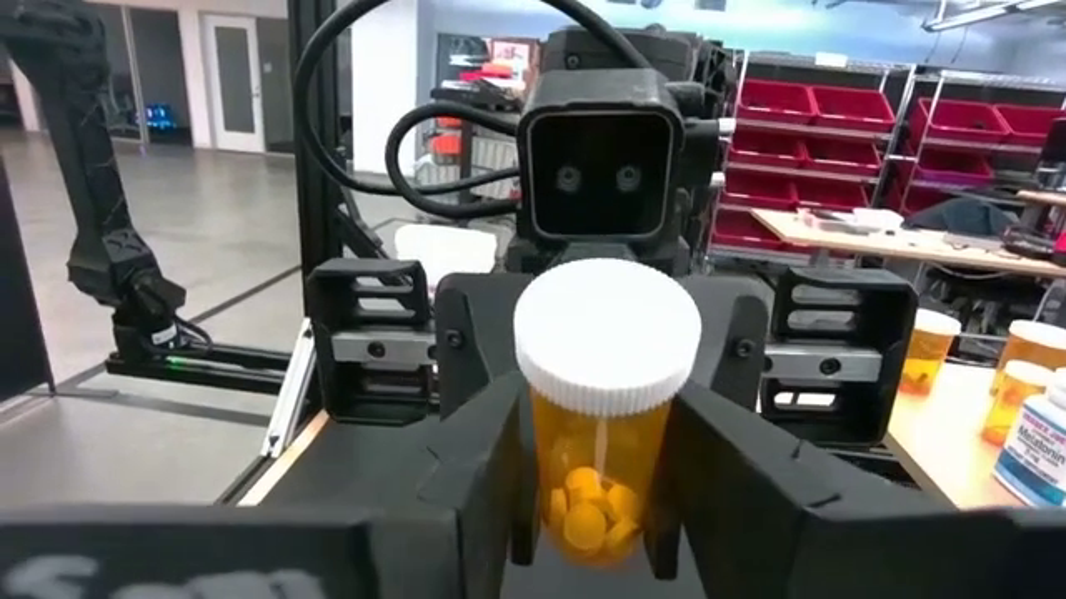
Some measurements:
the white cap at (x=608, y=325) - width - 2.8 cm
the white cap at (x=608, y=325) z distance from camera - 8.3 cm
